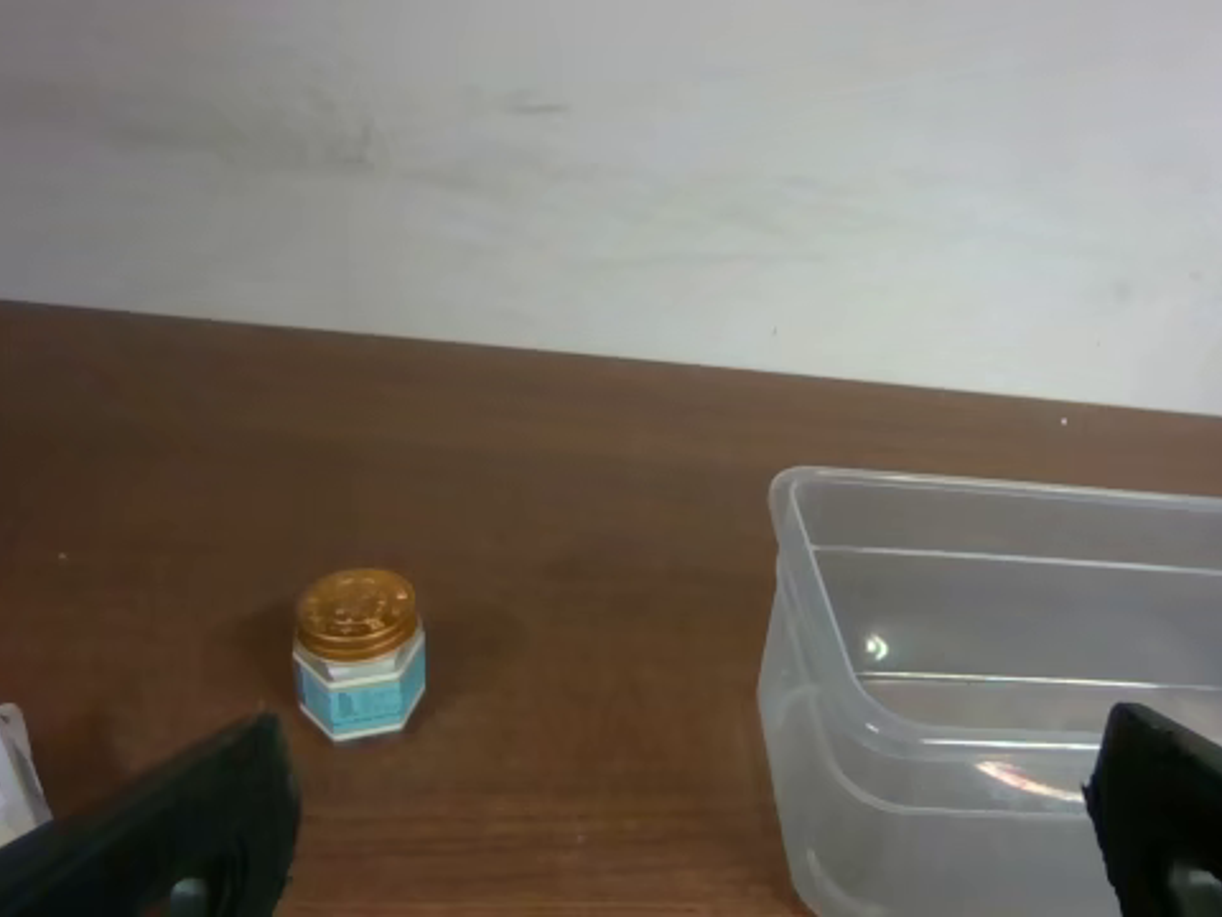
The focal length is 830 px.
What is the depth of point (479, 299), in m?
0.599
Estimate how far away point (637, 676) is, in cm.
34.5
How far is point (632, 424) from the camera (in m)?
0.541
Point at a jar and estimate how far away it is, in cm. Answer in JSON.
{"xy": [357, 640], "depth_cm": 27.4}
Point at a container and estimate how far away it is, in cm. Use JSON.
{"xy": [996, 607], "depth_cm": 35.2}
